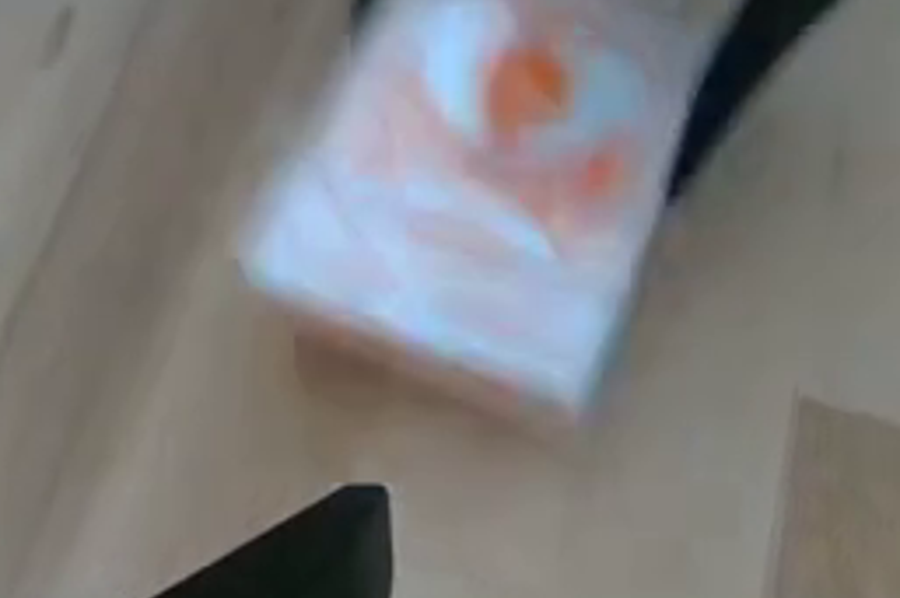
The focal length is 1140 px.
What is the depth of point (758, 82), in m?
0.22
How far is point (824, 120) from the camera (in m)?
0.28
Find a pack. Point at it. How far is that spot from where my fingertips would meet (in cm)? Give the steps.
Where the fingertips would meet: at (686, 538), depth ≈ 11.0 cm
Pack: at (471, 173), depth ≈ 21.6 cm
Forward = object depth − fingertip depth = 21.6 − 11.0 = 10.6 cm
Right of the fingertips ≈ -3.1 cm
Down from the fingertips ≈ -5.1 cm
Distance = √(forward² + right² + down²) = √(10.6² + (-3.1)² + (-5.1)²) = 12.2 cm
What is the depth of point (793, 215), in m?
0.27
